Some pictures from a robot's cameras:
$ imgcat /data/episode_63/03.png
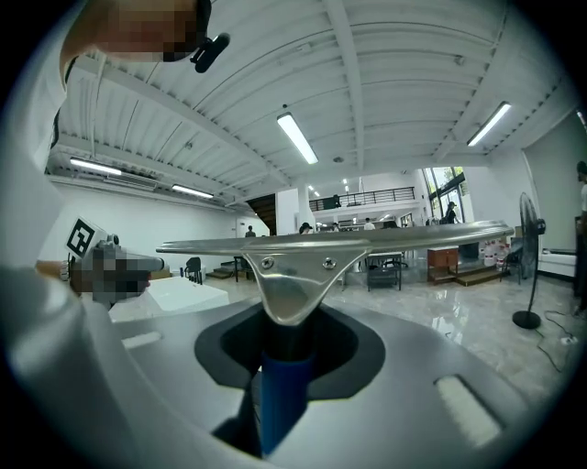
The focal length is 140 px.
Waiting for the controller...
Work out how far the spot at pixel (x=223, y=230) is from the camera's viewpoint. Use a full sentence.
The estimated depth of the spot at pixel (x=223, y=230) from the camera is 5.29 meters.
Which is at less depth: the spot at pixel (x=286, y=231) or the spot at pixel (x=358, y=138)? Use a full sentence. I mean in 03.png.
Between the spot at pixel (x=358, y=138) and the spot at pixel (x=286, y=231), the nearer to the camera turns out to be the spot at pixel (x=358, y=138).
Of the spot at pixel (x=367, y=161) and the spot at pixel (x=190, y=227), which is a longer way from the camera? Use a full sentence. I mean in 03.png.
Of the spot at pixel (x=367, y=161) and the spot at pixel (x=190, y=227), the more remote from the camera is the spot at pixel (x=190, y=227).
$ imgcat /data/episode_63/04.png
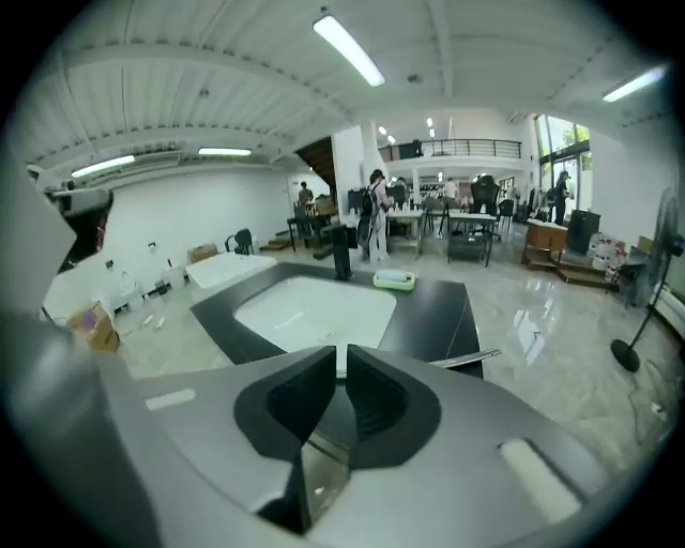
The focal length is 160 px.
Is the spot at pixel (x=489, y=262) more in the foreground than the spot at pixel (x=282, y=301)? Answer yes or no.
no
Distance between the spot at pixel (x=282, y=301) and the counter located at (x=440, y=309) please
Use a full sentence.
The estimated distance from the counter located at (x=440, y=309) to the spot at pixel (x=282, y=301) is 0.45 meters.
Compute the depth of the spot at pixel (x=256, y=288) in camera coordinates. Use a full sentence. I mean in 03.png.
Looking through the camera, the spot at pixel (x=256, y=288) is about 3.28 meters away.
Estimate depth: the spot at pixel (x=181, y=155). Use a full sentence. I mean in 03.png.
The camera is separated from the spot at pixel (x=181, y=155) by 2.10 meters.
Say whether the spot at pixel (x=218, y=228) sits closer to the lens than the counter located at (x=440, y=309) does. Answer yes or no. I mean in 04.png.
no
